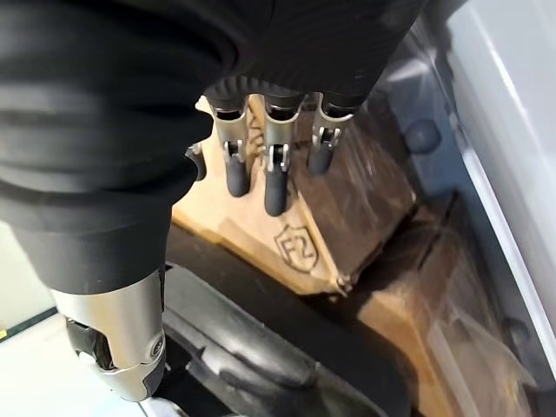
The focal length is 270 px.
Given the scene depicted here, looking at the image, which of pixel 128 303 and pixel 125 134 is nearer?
pixel 125 134

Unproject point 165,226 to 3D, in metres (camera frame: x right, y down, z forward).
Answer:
(-0.025, 0.001, 0.069)

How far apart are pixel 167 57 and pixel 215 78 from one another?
0.58 inches

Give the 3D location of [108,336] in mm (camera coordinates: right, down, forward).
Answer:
(-44, 32, 77)

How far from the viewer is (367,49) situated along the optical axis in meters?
0.072

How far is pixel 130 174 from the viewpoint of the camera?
5.3 centimetres

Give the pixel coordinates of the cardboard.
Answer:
(292,238)

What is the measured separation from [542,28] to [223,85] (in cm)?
13.3

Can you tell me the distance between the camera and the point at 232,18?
0.050 m

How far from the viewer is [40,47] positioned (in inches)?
1.42

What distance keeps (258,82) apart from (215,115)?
0.171ft

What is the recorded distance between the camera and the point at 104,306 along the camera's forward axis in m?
0.071

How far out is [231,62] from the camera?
0.061 meters

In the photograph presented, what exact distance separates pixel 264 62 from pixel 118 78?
0.126 feet

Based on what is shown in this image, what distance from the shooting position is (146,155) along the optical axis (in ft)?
0.172

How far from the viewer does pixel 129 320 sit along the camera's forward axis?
0.077 m

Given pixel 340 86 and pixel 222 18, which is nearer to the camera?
pixel 222 18

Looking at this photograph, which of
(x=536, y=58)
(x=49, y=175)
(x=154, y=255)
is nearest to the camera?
(x=49, y=175)
